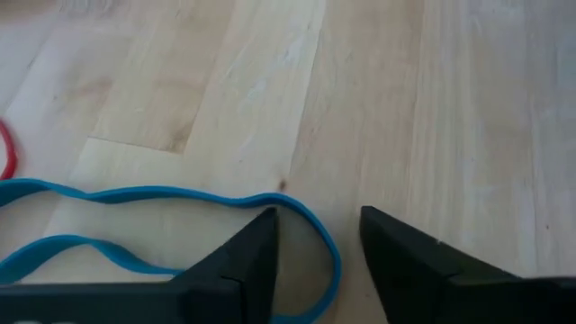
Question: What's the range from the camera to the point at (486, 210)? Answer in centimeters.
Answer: 11.0 cm.

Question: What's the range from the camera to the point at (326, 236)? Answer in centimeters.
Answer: 10.8 cm.

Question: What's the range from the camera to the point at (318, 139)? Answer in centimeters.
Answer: 12.3 cm.

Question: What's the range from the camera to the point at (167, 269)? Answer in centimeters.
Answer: 10.8 cm.

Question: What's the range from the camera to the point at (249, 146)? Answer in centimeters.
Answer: 12.4 cm.

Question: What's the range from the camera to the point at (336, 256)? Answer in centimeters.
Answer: 10.6 cm.

